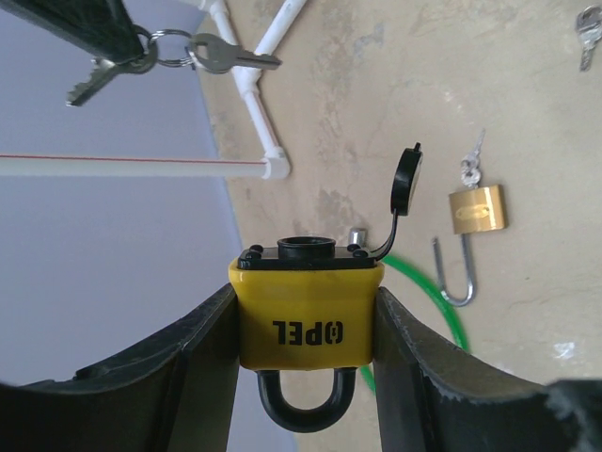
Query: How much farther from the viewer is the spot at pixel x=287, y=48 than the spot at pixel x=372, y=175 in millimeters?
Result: 123
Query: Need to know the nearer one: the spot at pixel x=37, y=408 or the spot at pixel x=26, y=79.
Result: spot at pixel x=37, y=408
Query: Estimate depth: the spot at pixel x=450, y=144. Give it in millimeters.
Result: 442
